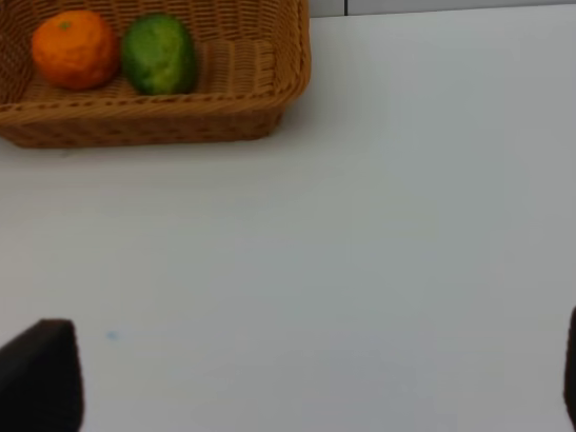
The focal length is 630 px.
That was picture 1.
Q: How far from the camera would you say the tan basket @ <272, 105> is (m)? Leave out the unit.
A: 0.477
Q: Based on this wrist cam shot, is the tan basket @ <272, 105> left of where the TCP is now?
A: yes
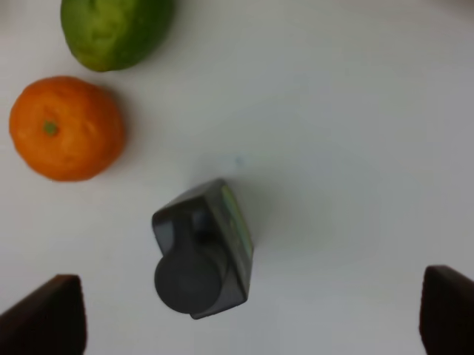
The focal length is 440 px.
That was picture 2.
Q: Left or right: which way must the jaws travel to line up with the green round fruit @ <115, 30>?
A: left
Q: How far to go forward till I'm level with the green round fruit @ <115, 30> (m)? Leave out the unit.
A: 0.184
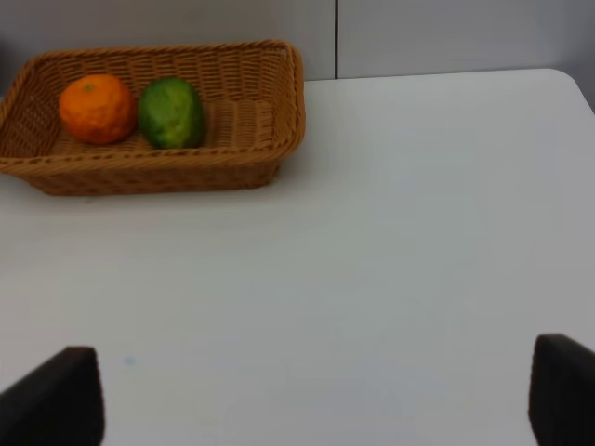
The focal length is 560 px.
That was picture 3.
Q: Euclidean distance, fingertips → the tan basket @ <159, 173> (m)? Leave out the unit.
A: 0.405
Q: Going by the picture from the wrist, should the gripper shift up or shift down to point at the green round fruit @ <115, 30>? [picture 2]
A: up
